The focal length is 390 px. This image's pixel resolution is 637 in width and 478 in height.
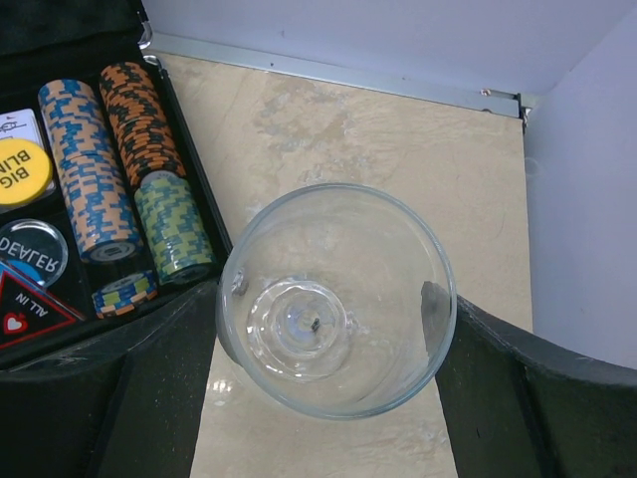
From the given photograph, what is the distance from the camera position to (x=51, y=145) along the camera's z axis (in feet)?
0.906

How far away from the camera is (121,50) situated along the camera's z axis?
0.301 meters

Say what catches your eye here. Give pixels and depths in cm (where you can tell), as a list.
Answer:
- metal rail (327, 71): 37.6 cm
- wine glass (336, 300)

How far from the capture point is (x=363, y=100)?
0.364 m

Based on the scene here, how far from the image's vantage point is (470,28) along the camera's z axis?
34.1 cm

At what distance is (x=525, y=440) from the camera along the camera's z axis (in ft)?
0.235

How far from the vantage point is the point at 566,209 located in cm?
32.5

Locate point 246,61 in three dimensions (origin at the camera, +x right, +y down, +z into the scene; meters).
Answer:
(-0.076, -0.175, 0.371)

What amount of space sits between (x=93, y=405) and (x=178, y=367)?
1.48 inches

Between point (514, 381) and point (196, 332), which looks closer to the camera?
point (514, 381)

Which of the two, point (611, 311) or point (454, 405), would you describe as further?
point (611, 311)

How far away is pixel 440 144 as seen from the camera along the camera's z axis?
0.360m

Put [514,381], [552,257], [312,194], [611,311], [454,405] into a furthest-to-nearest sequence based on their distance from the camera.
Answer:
[552,257] > [611,311] > [312,194] > [454,405] > [514,381]

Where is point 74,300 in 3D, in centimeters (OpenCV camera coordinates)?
(-17.3, 3.8, 26.5)

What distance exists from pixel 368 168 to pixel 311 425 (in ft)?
0.691

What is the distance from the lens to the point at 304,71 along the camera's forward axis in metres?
0.374

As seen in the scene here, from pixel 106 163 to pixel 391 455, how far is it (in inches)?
11.27

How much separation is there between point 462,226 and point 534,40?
180 mm
